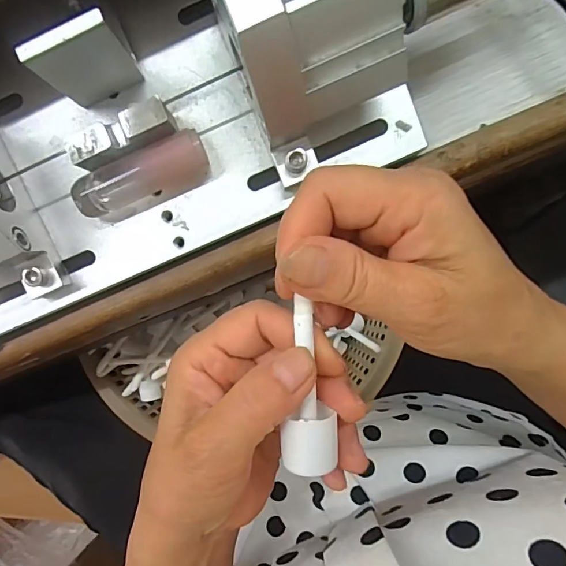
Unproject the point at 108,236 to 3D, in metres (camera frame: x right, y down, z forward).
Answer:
(-0.096, -0.025, 0.243)

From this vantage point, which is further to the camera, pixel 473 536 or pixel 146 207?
pixel 146 207

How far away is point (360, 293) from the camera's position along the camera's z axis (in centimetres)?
14.6

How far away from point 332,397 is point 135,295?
143mm

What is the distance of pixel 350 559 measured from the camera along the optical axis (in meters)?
0.165

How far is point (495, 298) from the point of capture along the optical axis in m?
0.153

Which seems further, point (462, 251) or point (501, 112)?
point (501, 112)

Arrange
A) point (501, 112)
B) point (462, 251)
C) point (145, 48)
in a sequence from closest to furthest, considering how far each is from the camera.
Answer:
1. point (462, 251)
2. point (145, 48)
3. point (501, 112)

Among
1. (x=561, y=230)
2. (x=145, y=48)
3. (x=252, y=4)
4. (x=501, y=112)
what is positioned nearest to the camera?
(x=252, y=4)

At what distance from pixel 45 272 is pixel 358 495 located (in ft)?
0.689

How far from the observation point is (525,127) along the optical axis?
25.0 cm

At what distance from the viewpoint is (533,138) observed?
251mm

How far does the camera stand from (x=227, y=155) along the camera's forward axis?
0.242 m

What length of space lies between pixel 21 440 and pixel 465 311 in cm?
40.3

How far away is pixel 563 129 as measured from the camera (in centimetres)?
25.1

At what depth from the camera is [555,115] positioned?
0.248m

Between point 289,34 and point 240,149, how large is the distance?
0.230 feet

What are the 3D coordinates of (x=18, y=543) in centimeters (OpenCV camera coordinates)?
(-35.6, 35.2, 56.3)

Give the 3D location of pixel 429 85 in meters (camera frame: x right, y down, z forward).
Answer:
(0.080, -0.108, 0.265)

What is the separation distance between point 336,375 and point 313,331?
1.7cm

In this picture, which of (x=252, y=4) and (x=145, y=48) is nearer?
(x=252, y=4)

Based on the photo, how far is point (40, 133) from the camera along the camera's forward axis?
0.236 metres
